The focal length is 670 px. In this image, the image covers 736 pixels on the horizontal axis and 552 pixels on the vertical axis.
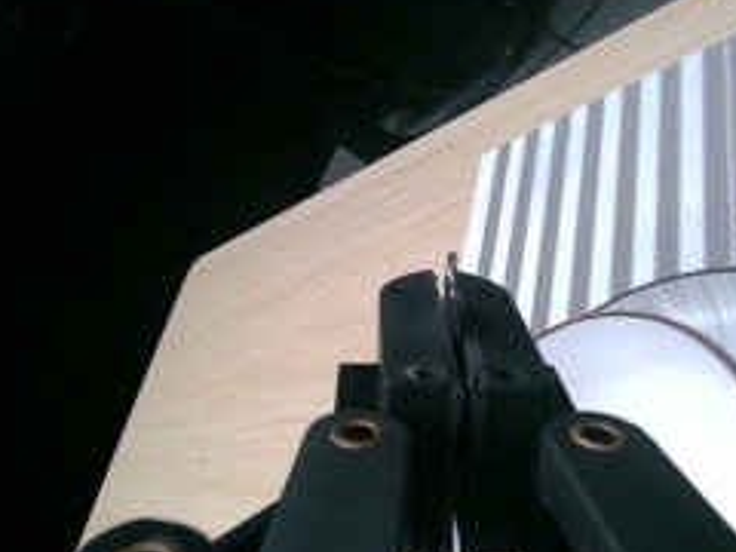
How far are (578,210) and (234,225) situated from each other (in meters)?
1.282

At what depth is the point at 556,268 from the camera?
35.0 cm

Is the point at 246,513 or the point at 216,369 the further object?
the point at 216,369

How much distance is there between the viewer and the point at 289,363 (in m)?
0.523

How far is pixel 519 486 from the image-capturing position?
3.15 inches

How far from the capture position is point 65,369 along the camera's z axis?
1.267 metres

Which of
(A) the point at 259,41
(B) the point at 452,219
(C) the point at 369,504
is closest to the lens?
(C) the point at 369,504

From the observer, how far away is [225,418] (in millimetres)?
562

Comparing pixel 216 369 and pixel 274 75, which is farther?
pixel 274 75

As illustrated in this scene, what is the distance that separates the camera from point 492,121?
1.521ft

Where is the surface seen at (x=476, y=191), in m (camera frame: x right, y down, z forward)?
(0.071, -0.055, 0.437)

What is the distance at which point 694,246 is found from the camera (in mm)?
291

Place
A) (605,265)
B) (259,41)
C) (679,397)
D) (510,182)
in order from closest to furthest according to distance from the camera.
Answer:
(679,397)
(605,265)
(510,182)
(259,41)

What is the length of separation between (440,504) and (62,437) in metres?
1.325

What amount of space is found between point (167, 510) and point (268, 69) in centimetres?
127.2

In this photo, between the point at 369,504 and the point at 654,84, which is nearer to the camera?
the point at 369,504

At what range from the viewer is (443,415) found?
7.9cm

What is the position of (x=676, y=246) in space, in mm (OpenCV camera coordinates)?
(138, -13, 298)

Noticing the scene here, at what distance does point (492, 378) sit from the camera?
0.260 feet

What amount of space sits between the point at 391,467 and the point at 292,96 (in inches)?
66.75

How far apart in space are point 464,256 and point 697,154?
0.483ft

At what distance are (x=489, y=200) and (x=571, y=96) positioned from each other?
8.0cm

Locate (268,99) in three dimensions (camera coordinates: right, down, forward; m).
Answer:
(-0.251, -0.444, 1.677)
